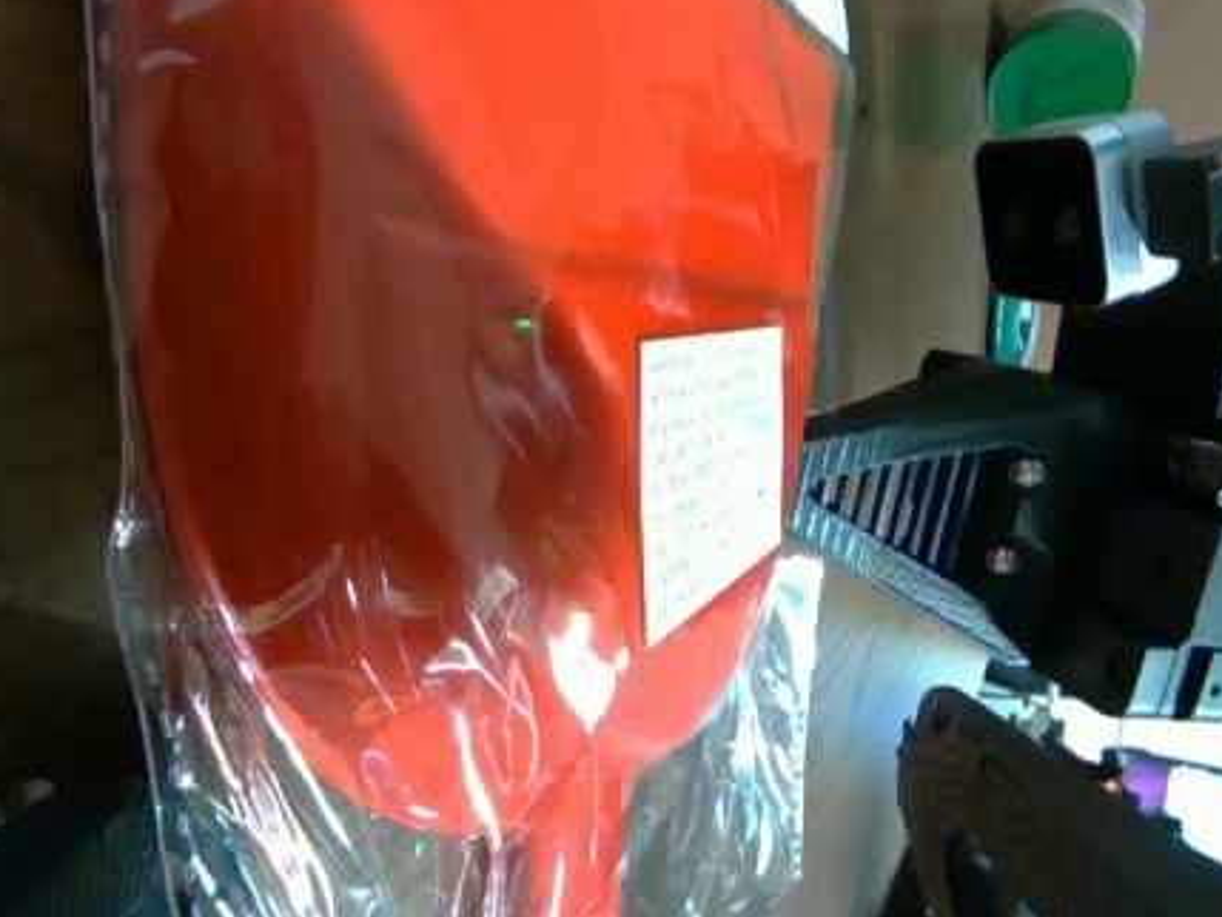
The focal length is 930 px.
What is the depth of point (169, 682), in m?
0.100
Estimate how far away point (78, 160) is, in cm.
9.9
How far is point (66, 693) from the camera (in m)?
0.099
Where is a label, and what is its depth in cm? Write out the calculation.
Location: (710, 377)
Opposite edges: (712, 334), (712, 596)
Size in pixels = 596 - 334 = 262 px
Physical size: about 3.9 cm
Depth = focal length * physical size / size in pixels = 930 * 3.9 / 262 = 13.8 cm
